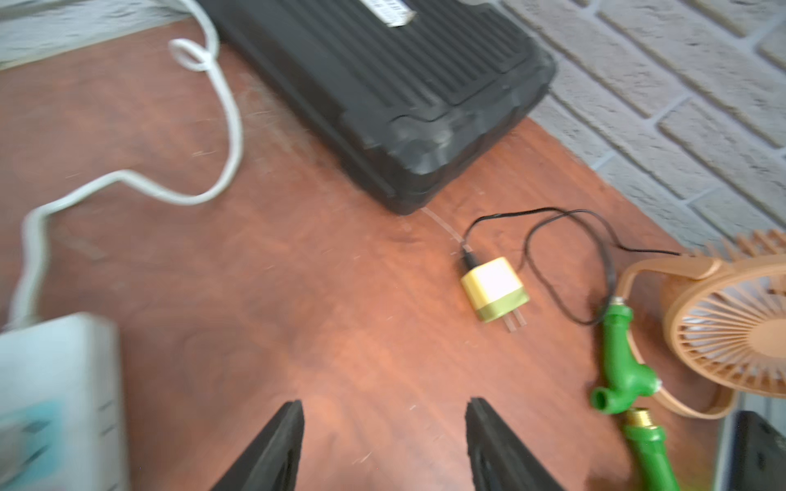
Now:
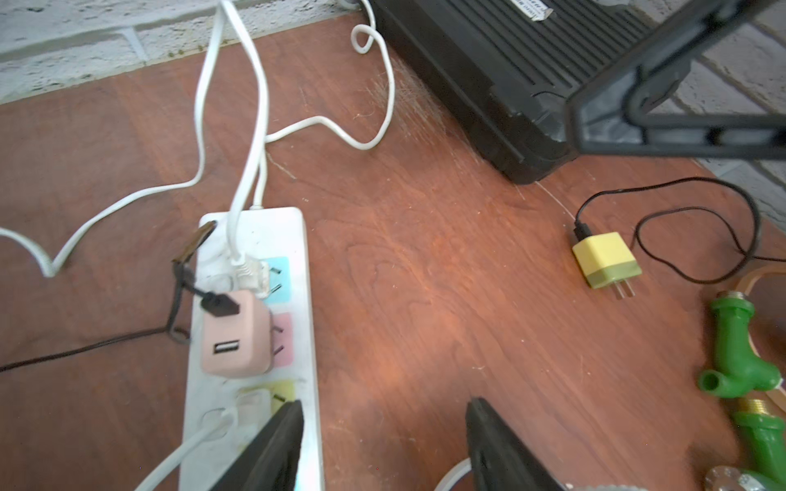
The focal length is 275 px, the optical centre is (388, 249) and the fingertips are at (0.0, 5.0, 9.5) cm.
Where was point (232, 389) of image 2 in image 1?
out of view
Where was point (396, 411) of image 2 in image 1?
out of view
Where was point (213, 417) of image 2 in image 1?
out of view
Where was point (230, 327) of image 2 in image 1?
out of view
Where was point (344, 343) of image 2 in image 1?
[179, 481]
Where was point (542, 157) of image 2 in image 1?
[411, 191]
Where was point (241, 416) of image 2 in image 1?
out of view
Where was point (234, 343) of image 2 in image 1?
out of view
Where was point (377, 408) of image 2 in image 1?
out of view
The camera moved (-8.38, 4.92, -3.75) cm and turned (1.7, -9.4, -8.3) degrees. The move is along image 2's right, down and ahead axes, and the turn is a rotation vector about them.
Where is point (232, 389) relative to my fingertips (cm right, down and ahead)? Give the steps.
In image 1: out of view, so can't triangulate
Depth by eye ~ 17.4 cm
Right of the camera ~ -9.9 cm
Down from the camera ~ 8.3 cm
Offset = (right, down, depth) - fingertips = (-9.9, 8.3, 17.4) - (0.0, 5.0, 9.5) = (-9.9, 3.3, 7.9) cm
Would closing now pinch that exact spot? no
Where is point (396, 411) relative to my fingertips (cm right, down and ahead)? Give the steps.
In image 1: out of view, so can't triangulate
Depth by eye ~ 20.9 cm
Right of the camera ~ 0.7 cm
Down from the camera ~ 11.5 cm
Offset = (right, down, depth) - fingertips = (0.7, 11.5, 20.9) - (0.0, 5.0, 9.5) = (0.7, 6.5, 11.4) cm
Would closing now pinch that exact spot? no
